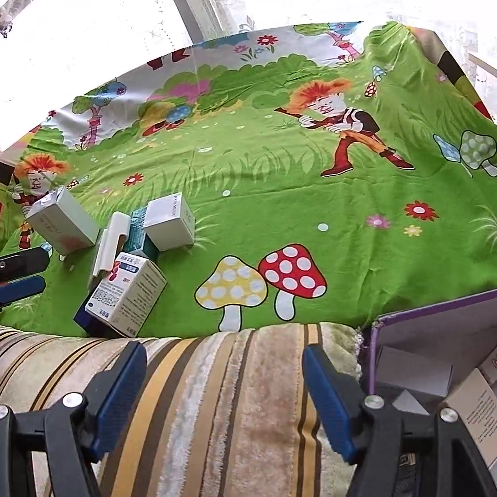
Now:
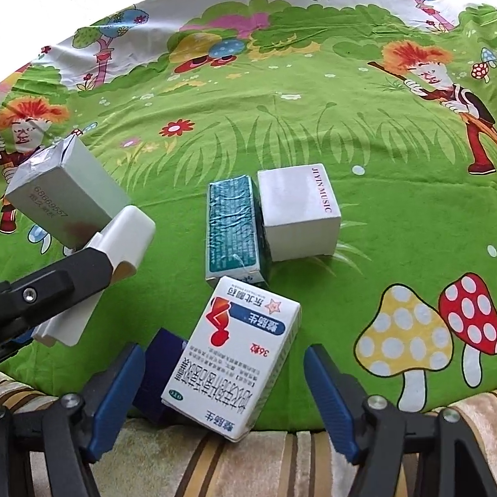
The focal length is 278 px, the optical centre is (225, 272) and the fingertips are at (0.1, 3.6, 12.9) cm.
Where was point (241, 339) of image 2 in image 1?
[120, 276]
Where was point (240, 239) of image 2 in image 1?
[137, 237]
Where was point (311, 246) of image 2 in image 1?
[174, 238]
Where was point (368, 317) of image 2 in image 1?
[206, 276]
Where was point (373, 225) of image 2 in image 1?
[222, 224]
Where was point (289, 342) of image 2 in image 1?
[150, 284]
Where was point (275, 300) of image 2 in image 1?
[138, 258]
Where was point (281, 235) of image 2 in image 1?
[155, 233]
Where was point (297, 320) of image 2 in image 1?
[151, 270]
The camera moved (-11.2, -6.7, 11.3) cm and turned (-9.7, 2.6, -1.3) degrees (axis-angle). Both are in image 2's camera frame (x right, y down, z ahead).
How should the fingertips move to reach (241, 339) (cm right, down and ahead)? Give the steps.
In image 1: (120, 276)
Lens distortion: small
Without the rotation = (120, 276) rotated by (9.7, -2.6, 1.3) degrees = (104, 226)
Parallax in x = 104 - 241 = -137 px
Pixels from centre = 104 - 225 = -121 px
Depth = (focal length × move right - pixels from centre × move ahead) / parallax = (278 × (-11.2) - (-121) × 11.3) / (-137) = (-3113.6 - (-1367.3)) / (-137) = -1746.3 / (-137) = 12.7 cm
Right of the camera = (x - centre x) × depth / focal length = (241 - 225) × 12.7 / 278 = 0.7 cm
Down from the camera = (y - centre y) × depth / focal length = (339 - 272) × 12.7 / 278 = 3.1 cm
From the fingertips = (right, down, depth) - fingertips = (0.7, 3.1, 12.7) - (0.1, 3.6, 12.9) = (0.6, -0.5, -0.2) cm
Is that point where the fingertips would close? yes
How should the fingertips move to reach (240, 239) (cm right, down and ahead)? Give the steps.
In image 1: (137, 237)
Lens distortion: small
Without the rotation = (137, 237) rotated by (9.7, -2.6, 1.3) degrees = (121, 184)
Parallax in x = 121 - 240 = -119 px
Pixels from centre = 121 - 225 = -104 px
Depth = (focal length × move right - pixels from centre × move ahead) / parallax = (278 × (-11.2) - (-104) × 11.3) / (-119) = (-3113.6 - (-1175.2)) / (-119) = -1938.4 / (-119) = 16.3 cm
Right of the camera = (x - centre x) × depth / focal length = (240 - 225) × 16.3 / 278 = 0.9 cm
Down from the camera = (y - centre y) × depth / focal length = (239 - 272) × 16.3 / 278 = -1.9 cm
From the fingertips = (right, down, depth) - fingertips = (0.9, -1.9, 16.3) - (0.1, 3.6, 12.9) = (0.8, -5.5, 3.4) cm
Is that point where the fingertips would close? no
